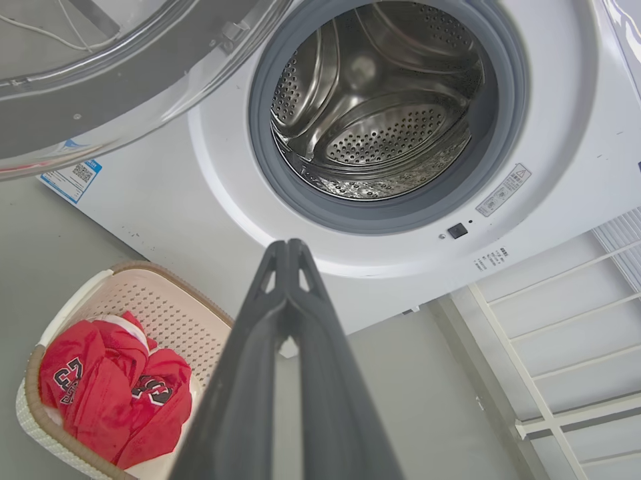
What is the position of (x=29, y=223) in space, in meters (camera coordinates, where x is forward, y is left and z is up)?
(0.475, 0.464, 0.026)

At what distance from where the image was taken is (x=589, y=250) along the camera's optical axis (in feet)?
5.65

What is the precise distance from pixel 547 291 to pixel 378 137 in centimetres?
155.3

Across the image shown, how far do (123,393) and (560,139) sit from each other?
0.62 m

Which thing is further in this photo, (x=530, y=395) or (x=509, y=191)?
(x=530, y=395)

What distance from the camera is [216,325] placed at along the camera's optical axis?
1.677ft

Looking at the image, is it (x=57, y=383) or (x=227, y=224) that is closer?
(x=57, y=383)

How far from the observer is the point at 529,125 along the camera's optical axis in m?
0.41

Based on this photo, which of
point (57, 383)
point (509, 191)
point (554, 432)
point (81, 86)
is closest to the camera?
point (81, 86)

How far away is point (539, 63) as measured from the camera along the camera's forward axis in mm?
363

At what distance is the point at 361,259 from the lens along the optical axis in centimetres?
55.4

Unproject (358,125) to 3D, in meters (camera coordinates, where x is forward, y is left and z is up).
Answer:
(0.813, -0.095, 0.288)

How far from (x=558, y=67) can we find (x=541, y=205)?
17.4cm

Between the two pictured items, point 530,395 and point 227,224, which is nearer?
point 227,224

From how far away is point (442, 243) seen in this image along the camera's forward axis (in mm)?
524

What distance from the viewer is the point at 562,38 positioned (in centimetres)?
34.5

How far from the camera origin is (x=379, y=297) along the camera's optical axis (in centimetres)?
58.2

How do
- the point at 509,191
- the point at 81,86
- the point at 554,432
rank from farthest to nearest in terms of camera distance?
the point at 554,432, the point at 509,191, the point at 81,86

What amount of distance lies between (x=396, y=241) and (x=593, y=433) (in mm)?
2082

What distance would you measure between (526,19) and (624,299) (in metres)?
1.91

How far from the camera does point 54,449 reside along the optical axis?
29.7 cm

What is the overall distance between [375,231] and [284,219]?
145 mm

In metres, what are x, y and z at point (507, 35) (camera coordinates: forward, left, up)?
(0.348, -0.198, 0.218)
